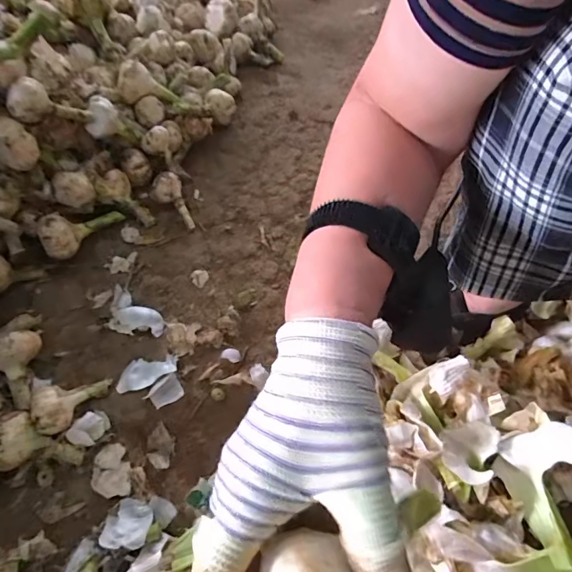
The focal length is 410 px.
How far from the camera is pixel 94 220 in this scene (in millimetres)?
562

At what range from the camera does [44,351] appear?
1.633ft

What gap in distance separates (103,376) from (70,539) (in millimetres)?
164

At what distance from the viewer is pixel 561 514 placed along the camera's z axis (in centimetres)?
34.9

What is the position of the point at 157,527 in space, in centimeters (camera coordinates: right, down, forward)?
(-12.6, 23.7, 40.6)

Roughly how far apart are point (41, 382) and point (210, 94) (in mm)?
485

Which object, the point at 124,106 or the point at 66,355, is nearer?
the point at 66,355

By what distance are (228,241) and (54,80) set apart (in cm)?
29.4

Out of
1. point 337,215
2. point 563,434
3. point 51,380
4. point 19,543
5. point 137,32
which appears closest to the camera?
point 337,215

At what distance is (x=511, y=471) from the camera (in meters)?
0.39

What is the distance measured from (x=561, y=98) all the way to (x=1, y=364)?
1.777ft

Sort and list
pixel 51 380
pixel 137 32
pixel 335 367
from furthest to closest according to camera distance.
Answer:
pixel 137 32 > pixel 51 380 > pixel 335 367

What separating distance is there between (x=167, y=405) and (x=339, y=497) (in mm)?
340

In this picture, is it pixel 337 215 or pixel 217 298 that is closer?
pixel 337 215

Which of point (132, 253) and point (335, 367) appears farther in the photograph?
point (132, 253)

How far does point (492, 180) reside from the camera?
0.26 meters

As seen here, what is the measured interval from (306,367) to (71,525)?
0.38 metres

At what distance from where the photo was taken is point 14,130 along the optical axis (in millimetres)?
477

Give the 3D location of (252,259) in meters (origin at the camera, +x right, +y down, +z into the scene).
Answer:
(-0.046, -0.037, 0.566)

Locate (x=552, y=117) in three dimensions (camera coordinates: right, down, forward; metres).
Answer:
(0.126, -0.080, 0.195)

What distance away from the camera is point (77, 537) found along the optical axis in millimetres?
413

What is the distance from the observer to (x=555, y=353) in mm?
417

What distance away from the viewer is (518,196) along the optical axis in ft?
0.80
